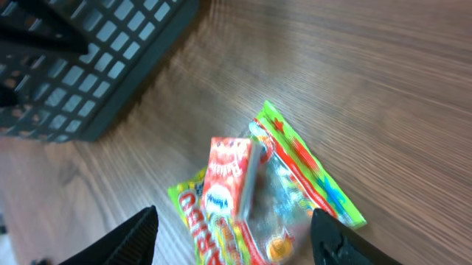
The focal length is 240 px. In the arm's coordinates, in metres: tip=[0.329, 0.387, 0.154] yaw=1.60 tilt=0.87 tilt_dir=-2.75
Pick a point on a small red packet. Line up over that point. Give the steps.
Small red packet: pixel (234, 152)
Spot straight below the gripper: (291, 221)
Gap right in the image ≈ -0.043 m
Gap up in the image ≈ 0.061 m
Image right, in the arm's axes = (cos(yaw), sin(yaw)) = (cos(1.60), sin(1.60)) = (-0.029, 1.000)
Image up, in the arm's axes = (-sin(yaw), cos(yaw)) = (-1.000, -0.029)
Move = gap right × image right + gap up × image up = -0.043 × (-0.029, 1.000) + 0.061 × (-1.000, -0.029) = (-0.060, -0.045) m
Target = tip + move = (0.329, 0.387) + (-0.060, -0.045) = (0.269, 0.342) m
Length of the move = √((-0.060)² + (-0.045)²) = 0.075 m
Lined up before the move (within 0.02 m)? 0.075 ≥ 0.02, so no
